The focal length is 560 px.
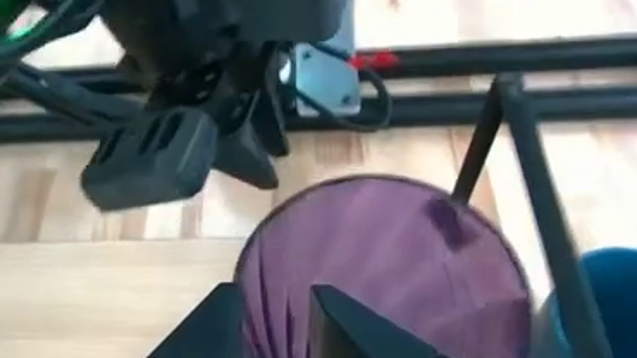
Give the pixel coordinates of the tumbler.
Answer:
(393,308)

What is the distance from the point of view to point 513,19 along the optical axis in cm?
52.0

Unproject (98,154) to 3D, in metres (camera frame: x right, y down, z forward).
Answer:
(-0.094, -0.011, 0.230)

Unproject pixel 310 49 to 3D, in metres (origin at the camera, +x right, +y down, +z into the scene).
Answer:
(-0.008, -0.103, 0.456)

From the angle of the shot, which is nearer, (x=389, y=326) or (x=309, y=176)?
(x=389, y=326)

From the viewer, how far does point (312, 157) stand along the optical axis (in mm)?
447

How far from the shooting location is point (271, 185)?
0.317 metres

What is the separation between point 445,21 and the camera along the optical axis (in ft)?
1.716

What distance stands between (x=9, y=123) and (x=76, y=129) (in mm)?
63

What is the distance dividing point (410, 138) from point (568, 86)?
0.130m

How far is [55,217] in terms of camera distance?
0.417m

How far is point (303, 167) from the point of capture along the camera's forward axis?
44.2 cm

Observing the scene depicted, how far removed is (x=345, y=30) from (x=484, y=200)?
0.607ft

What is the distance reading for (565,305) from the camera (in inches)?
7.46

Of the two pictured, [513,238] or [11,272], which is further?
[513,238]

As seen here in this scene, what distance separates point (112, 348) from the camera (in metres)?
0.315

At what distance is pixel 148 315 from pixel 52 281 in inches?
2.87

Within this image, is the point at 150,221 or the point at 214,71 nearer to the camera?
the point at 214,71
